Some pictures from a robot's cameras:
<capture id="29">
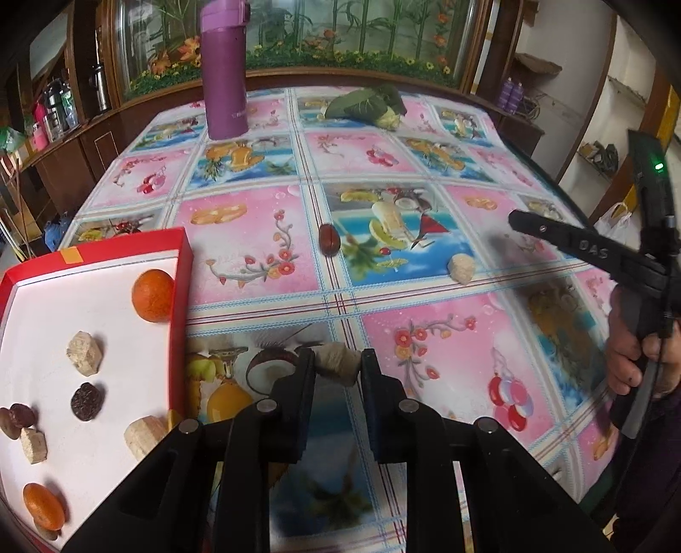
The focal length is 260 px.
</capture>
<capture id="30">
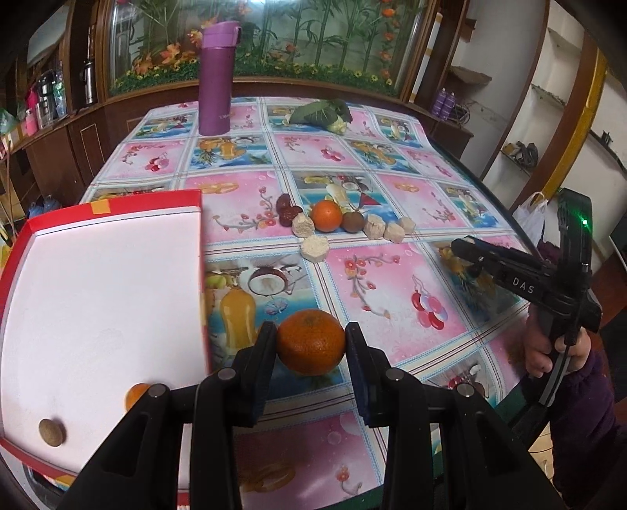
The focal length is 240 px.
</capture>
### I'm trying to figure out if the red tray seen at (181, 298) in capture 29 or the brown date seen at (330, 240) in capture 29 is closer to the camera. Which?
the red tray

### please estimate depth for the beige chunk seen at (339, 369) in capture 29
4.4 inches

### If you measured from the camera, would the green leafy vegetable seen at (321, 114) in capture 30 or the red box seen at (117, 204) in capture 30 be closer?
the red box

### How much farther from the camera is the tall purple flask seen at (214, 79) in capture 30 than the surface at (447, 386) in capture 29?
5.9 inches

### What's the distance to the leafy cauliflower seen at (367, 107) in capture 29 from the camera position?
14.0 inches

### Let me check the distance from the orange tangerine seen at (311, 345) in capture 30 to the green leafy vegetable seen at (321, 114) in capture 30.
19.5 inches

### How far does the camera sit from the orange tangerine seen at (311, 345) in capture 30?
4.1 inches

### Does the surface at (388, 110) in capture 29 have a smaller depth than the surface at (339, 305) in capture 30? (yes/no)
no

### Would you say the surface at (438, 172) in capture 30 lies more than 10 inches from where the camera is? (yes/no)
yes

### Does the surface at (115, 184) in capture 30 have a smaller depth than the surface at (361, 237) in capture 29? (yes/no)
no

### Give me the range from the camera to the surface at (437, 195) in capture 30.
14.9 inches

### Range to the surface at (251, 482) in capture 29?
1.8 inches

